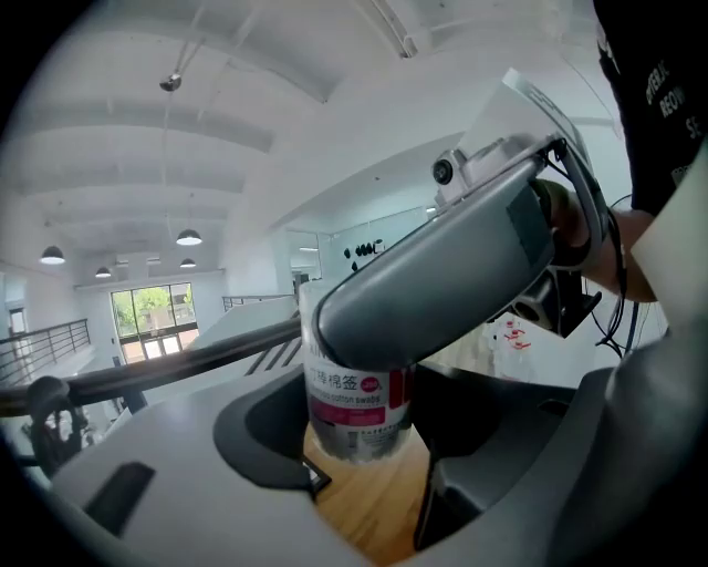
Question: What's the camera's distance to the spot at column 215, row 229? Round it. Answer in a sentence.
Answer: The spot at column 215, row 229 sits about 445 centimeters away.

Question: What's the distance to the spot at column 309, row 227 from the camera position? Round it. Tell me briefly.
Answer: Maybe 384 centimeters.

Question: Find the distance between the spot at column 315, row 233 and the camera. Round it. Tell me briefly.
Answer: 410 centimeters or so.

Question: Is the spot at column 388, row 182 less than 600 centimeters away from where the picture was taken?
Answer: Yep.

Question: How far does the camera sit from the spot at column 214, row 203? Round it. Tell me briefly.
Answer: About 340 centimeters.

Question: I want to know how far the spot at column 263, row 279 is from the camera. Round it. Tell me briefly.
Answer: Looks like 330 centimeters.

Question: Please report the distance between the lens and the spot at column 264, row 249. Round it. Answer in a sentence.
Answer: That's 319 centimeters.

